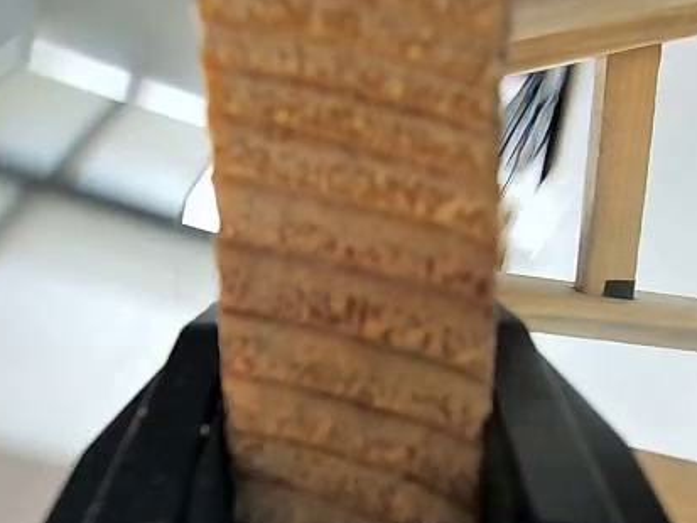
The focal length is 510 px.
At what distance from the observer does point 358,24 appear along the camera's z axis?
6.1 cm

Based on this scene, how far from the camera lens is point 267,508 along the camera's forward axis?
0.065 metres

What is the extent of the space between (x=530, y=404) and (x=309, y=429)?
27 millimetres

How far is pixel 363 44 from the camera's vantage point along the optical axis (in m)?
0.061

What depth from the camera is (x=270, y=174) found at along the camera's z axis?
63 mm

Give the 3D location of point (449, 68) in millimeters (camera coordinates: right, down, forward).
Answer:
(12, -23, 60)

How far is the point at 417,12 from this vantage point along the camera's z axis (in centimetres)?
6.0

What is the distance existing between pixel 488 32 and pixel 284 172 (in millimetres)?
29

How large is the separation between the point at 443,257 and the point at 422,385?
0.052 ft

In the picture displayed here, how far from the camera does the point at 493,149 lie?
6.1cm

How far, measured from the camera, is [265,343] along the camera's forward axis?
63mm

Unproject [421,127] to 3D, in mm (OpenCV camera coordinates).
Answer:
(9, -16, 61)

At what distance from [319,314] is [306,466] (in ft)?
0.063

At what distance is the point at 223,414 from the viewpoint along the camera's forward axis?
2.54 inches

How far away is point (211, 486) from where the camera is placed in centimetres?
5.9

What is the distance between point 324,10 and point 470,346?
0.044m

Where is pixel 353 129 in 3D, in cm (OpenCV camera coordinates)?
(0.1, -1.6, 6.2)
